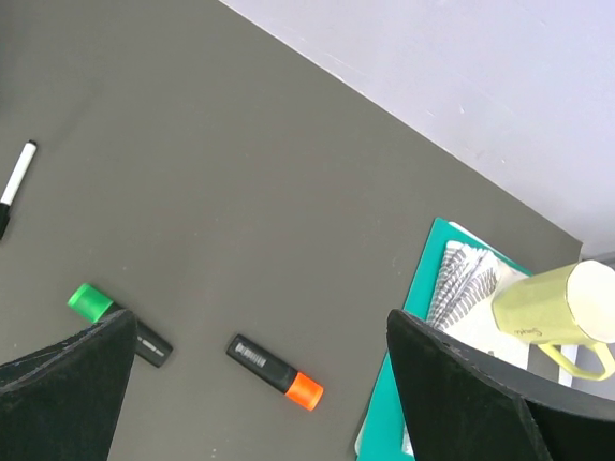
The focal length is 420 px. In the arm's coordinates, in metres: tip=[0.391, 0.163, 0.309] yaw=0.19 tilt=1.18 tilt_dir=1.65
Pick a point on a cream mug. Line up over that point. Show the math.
Cream mug: at (564, 306)
Spot straight below the gripper: (185, 361)
Offset right in the picture ~ 0.349 m
Offset up in the picture ~ 0.052 m
Picture right, in the arm's axes = (cos(yaw), sin(yaw)) = (cos(0.19), sin(0.19)) = (0.982, 0.189)
Picture up, in the arm's axes = (-sin(yaw), cos(yaw)) = (-0.189, 0.982)
Move = offset right * picture right + offset up * picture up = 0.349 * (0.982, 0.189) + 0.052 * (-0.189, 0.982) = (0.333, 0.117) m
Goal = tip + move = (0.391, 0.163) + (0.333, 0.117) = (0.724, 0.280) m
Length of the move = sqrt(0.333**2 + 0.117**2) = 0.353 m
Lined up already (within 0.02 m)? 0.353 >= 0.02, so no
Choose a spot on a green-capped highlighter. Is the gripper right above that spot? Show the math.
Green-capped highlighter: at (89, 300)
Spot straight below the gripper: (185, 361)
Offset right in the picture ~ -0.094 m
Offset up in the picture ~ 0.053 m
Picture right, in the arm's axes = (cos(yaw), sin(yaw)) = (cos(0.19), sin(0.19)) = (0.982, 0.189)
Picture up, in the arm's axes = (-sin(yaw), cos(yaw)) = (-0.189, 0.982)
Move = offset right * picture right + offset up * picture up = -0.094 * (0.982, 0.189) + 0.053 * (-0.189, 0.982) = (-0.102, 0.034) m
Goal = tip + move = (0.391, 0.163) + (-0.102, 0.034) = (0.289, 0.197) m
Length of the move = sqrt((-0.102)**2 + 0.034**2) = 0.108 m
Lined up (within 0.02 m)? 0.108 >= 0.02, so no
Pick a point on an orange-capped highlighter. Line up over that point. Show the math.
Orange-capped highlighter: at (261, 361)
Spot straight below the gripper: (185, 361)
Offset right in the picture ~ 0.073 m
Offset up in the picture ~ 0.000 m
Picture right, in the arm's axes = (cos(yaw), sin(yaw)) = (cos(0.19), sin(0.19)) = (0.982, 0.189)
Picture up, in the arm's axes = (-sin(yaw), cos(yaw)) = (-0.189, 0.982)
Move = offset right * picture right + offset up * picture up = 0.073 * (0.982, 0.189) + 0.000 * (-0.189, 0.982) = (0.072, 0.014) m
Goal = tip + move = (0.391, 0.163) + (0.072, 0.014) = (0.463, 0.177) m
Length of the move = sqrt(0.072**2 + 0.014**2) = 0.073 m
Lined up already (within 0.02 m)? 0.073 >= 0.02, so no
